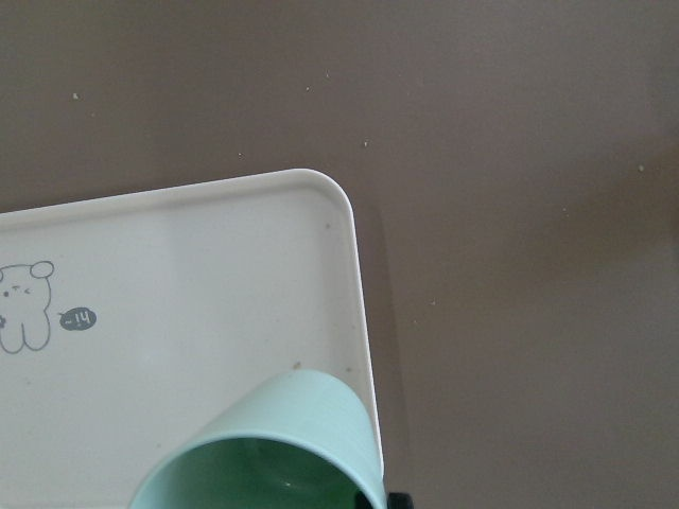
Is the spot at pixel (485, 285) more distant from the camera than 70 centimeters?
A. No
B. Yes
Answer: A.
If I'm looking through this camera, how far away is the spot at pixel (564, 337)?
A. 134.6 centimeters
B. 29.7 centimeters
C. 49.1 centimeters
D. 81.3 centimeters
Answer: B.
Looking at this photo, what's the depth of the spot at pixel (354, 173)?
A. 14.4 centimeters
B. 6.6 centimeters
C. 31.6 centimeters
D. 3.0 centimeters
Answer: C.
